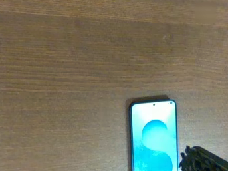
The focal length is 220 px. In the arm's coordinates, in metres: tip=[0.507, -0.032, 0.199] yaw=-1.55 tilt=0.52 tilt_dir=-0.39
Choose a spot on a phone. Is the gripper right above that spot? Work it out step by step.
Phone: at (155, 151)
Where the gripper would land: (54, 106)
Offset right in the image ≈ 0.151 m
Offset up in the image ≈ -0.070 m
Image right, in the arm's axes = (cos(yaw), sin(yaw)) = (cos(-1.55), sin(-1.55)) = (0.021, -1.000)
Image up, in the arm's axes = (-sin(yaw), cos(yaw)) = (1.000, 0.021)
Move = offset right × image right + offset up × image up = 0.151 × (0.021, -1.000) + (-0.070) × (1.000, 0.021) = (-0.067, -0.152) m
Target = tip + move = (0.507, -0.032) + (-0.067, -0.152) = (0.440, -0.184) m
Length of the move = √((-0.067)² + (-0.152)²) = 0.166 m
Lined up (within 0.02 m)? 0.166 ≥ 0.02, so no
